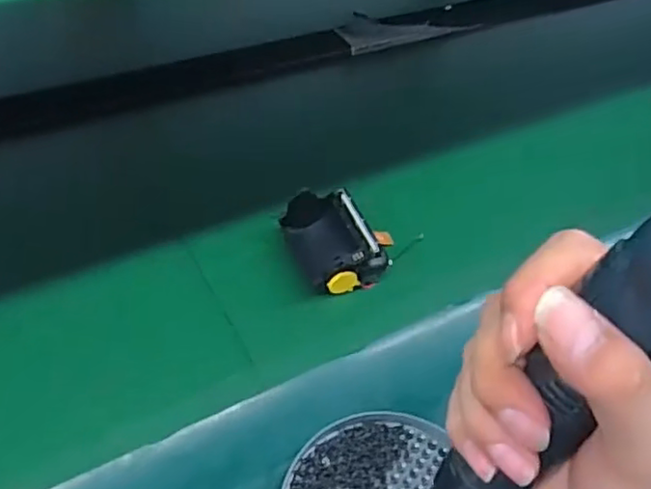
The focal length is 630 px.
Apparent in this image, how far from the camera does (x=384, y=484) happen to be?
13.11 inches

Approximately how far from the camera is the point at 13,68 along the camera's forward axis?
26.93 inches

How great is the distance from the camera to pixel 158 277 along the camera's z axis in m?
0.42

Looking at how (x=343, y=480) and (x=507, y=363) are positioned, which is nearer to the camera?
(x=507, y=363)

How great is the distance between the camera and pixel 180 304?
1.360 ft

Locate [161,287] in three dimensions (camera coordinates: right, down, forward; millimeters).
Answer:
(-110, 29, 419)

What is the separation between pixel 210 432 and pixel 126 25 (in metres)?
0.54

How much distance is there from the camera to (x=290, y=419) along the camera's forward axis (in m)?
0.35

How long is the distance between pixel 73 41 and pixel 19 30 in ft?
0.19

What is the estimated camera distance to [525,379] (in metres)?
0.21

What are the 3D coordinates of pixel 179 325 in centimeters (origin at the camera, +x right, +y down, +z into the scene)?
(-9.5, 5.2, 40.9)

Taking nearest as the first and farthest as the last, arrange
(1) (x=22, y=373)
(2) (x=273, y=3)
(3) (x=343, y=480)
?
(3) (x=343, y=480) → (1) (x=22, y=373) → (2) (x=273, y=3)

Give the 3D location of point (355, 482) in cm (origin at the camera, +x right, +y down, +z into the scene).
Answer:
(1.5, 12.4, 33.1)

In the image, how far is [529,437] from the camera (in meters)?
0.21

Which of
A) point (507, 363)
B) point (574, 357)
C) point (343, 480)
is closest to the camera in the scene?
point (574, 357)

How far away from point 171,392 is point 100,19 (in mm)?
487

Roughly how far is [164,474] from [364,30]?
484mm

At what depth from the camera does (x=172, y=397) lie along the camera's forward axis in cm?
38.7

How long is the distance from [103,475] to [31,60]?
53.3 centimetres

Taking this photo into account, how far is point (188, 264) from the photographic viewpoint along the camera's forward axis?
42.8 cm

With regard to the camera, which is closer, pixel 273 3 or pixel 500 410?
pixel 500 410

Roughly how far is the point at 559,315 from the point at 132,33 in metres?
0.67

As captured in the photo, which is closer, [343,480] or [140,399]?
[343,480]
